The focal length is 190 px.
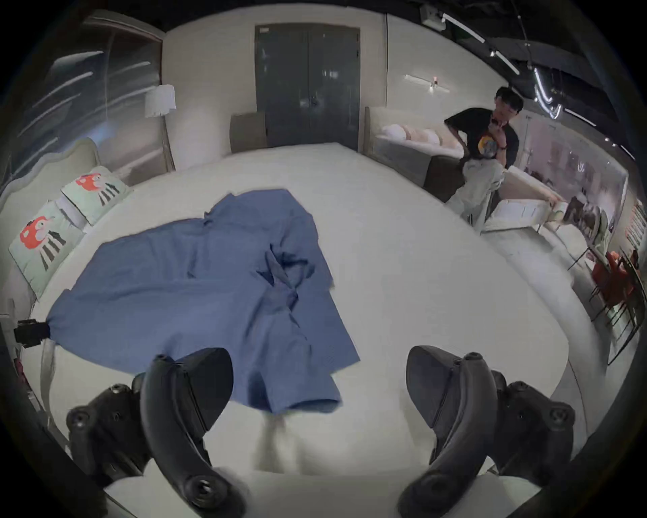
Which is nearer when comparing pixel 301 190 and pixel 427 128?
pixel 301 190

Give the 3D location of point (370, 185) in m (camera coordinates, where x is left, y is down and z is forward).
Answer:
(-0.130, -0.208, 0.497)

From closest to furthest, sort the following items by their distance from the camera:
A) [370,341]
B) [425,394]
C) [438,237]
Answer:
1. [425,394]
2. [370,341]
3. [438,237]

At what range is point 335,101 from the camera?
209.3cm

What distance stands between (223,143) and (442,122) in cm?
344.7

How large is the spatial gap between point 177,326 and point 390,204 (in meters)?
0.442

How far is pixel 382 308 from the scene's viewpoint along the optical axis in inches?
7.96

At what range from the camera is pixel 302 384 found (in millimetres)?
140

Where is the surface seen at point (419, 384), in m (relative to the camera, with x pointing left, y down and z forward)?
(-0.049, 0.064, 0.076)

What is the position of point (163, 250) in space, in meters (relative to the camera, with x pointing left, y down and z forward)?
(0.294, -0.017, 0.272)

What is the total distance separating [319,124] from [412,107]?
1.579 m

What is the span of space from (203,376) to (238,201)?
1.233 feet

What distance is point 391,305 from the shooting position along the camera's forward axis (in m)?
0.205

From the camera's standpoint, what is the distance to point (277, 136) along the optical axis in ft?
7.421

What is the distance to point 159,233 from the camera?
32.1 cm

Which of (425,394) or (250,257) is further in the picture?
(250,257)

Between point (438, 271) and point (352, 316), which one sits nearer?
point (352, 316)

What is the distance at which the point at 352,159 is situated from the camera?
767mm

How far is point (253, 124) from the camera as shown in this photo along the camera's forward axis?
4.805 feet

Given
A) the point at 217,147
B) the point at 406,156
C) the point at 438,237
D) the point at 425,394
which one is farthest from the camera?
the point at 217,147

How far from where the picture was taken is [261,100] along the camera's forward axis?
187.4cm

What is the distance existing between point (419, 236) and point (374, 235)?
3.32 inches

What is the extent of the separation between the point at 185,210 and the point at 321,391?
1.681 feet
